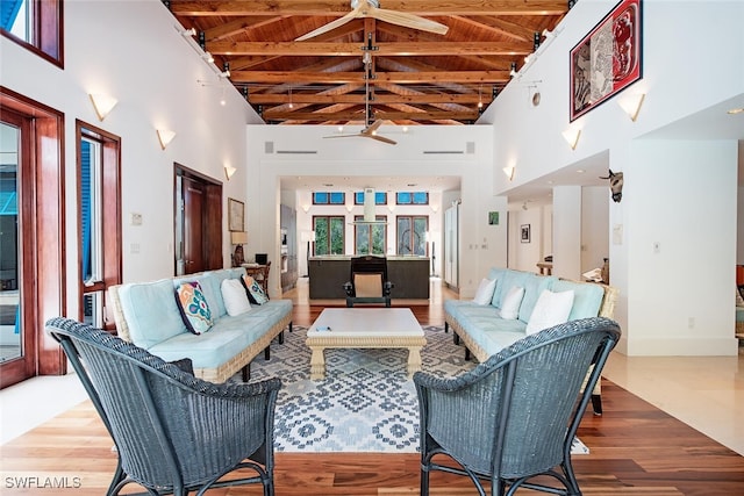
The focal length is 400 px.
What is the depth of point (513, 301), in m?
3.74
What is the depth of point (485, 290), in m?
4.57
